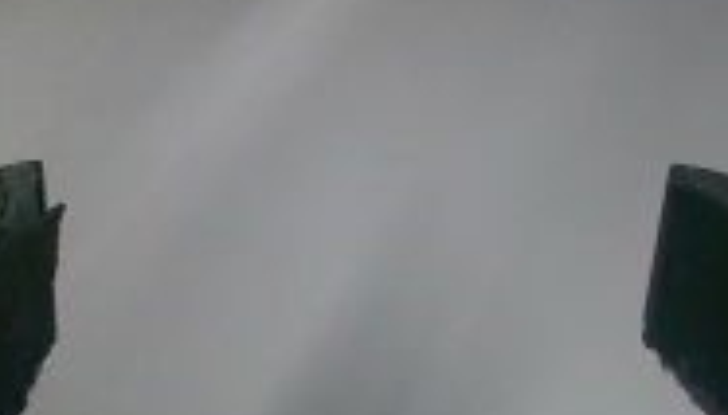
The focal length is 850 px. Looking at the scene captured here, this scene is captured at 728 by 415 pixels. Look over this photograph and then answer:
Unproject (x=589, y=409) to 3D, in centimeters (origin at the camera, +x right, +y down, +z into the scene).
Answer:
(5.1, 4.7, 20.6)

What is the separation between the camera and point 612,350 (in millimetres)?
216

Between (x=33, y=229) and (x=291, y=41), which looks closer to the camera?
(x=33, y=229)

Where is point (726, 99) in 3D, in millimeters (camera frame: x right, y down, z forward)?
(108, -33, 267)

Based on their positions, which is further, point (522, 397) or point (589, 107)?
point (589, 107)

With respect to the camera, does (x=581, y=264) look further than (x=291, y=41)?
No

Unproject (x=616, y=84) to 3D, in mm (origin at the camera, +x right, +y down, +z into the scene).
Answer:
(76, -38, 264)

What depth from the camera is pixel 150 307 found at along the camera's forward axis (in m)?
0.203

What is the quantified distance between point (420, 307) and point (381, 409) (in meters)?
0.028

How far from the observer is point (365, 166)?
0.768 feet

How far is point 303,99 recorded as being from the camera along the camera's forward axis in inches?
9.58

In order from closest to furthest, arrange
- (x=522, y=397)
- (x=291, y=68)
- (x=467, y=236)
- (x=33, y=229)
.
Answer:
1. (x=33, y=229)
2. (x=522, y=397)
3. (x=467, y=236)
4. (x=291, y=68)

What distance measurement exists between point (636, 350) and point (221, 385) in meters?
0.101

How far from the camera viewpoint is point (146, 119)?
23.2 centimetres

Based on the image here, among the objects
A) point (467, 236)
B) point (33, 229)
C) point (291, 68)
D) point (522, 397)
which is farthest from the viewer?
point (291, 68)

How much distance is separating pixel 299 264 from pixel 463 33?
0.098 m

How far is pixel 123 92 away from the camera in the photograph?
236mm

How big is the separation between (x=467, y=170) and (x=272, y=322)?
72 mm

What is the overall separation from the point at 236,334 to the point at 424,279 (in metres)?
0.050

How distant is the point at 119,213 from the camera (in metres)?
0.214

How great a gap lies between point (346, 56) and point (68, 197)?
0.303 feet

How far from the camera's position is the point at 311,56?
0.253 meters

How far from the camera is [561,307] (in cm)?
22.0
